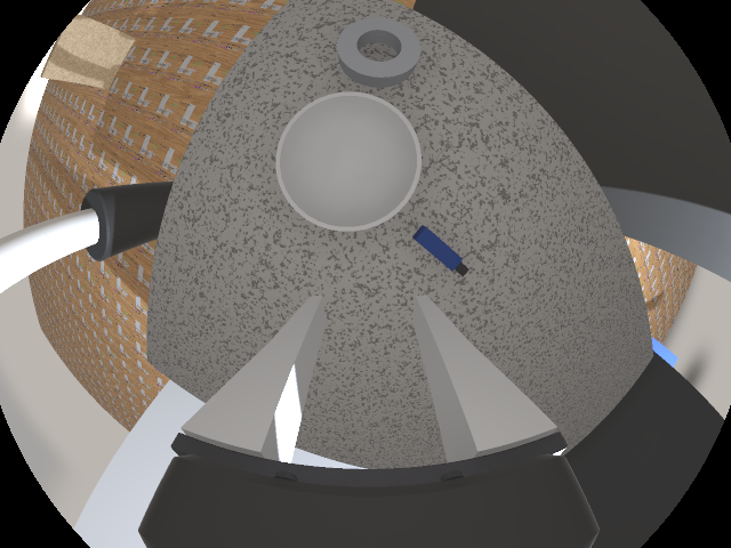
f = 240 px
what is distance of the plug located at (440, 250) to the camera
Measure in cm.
~17.5 cm
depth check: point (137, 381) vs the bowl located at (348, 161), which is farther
Point (137, 381)
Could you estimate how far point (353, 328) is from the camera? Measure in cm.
~21.2 cm
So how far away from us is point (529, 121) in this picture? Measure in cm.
~14.9 cm
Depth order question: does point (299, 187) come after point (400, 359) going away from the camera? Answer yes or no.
No
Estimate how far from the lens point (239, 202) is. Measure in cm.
~17.2 cm
